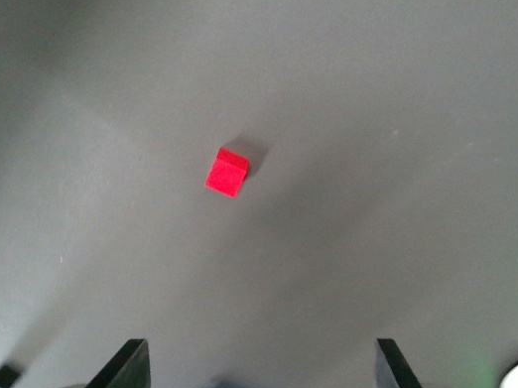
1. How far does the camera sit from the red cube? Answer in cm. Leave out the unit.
40.3
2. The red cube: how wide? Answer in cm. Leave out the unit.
3.4
